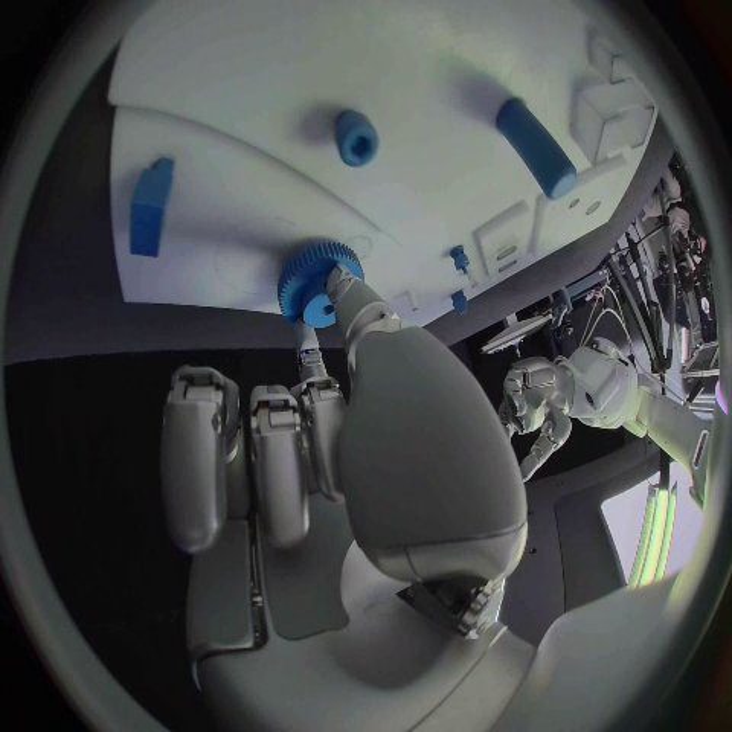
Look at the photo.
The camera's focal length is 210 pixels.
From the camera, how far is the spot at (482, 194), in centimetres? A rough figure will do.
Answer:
It's roughly 11 centimetres from the lens.
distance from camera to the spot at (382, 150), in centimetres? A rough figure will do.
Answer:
7 centimetres, roughly.
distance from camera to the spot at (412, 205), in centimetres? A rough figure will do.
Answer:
Looks like 11 centimetres.
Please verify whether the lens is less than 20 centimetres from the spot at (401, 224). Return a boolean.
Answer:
True
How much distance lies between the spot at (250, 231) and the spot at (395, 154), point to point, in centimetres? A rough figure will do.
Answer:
That's roughly 8 centimetres.
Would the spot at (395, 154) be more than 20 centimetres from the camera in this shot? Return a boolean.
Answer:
False
